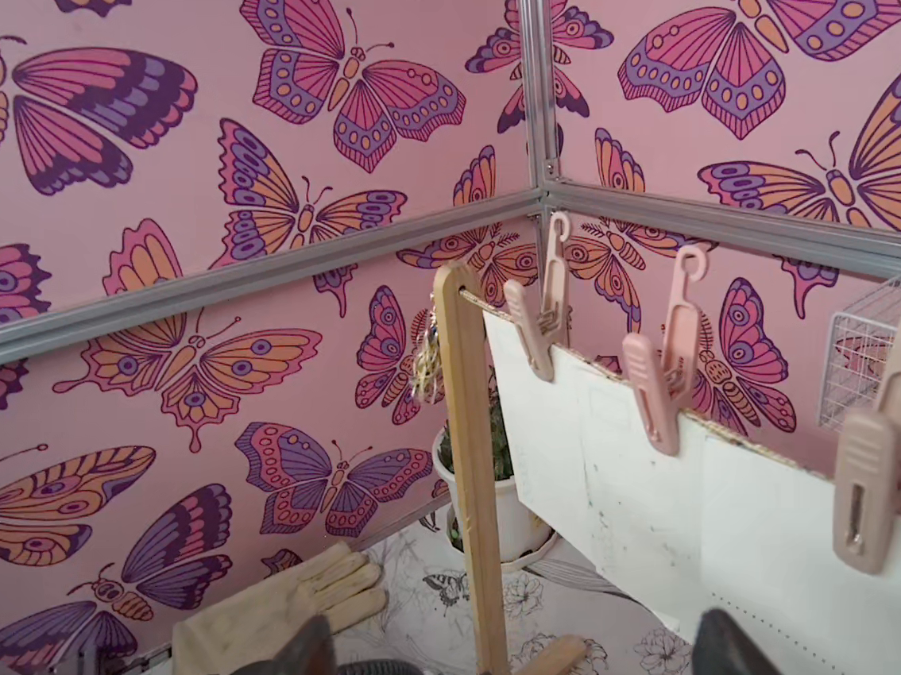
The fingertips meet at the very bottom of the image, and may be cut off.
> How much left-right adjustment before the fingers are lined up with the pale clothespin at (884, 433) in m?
right 0.092 m
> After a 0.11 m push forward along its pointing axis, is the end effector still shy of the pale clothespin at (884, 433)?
no
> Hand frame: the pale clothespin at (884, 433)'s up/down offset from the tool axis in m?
up 0.008 m
